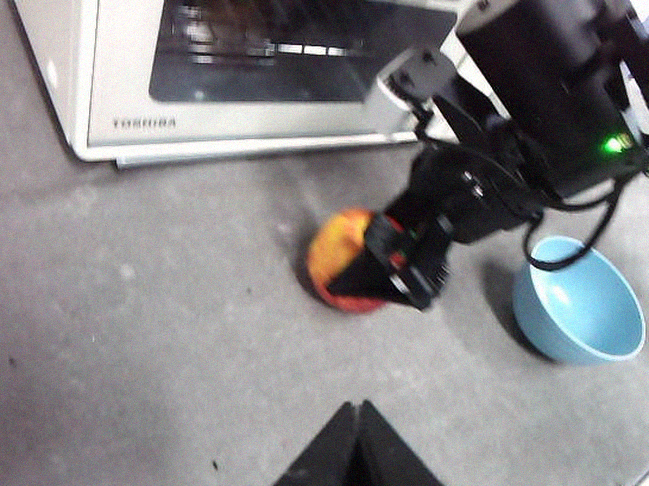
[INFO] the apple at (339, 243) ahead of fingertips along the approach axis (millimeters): 253
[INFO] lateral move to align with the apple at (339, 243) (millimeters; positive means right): -14
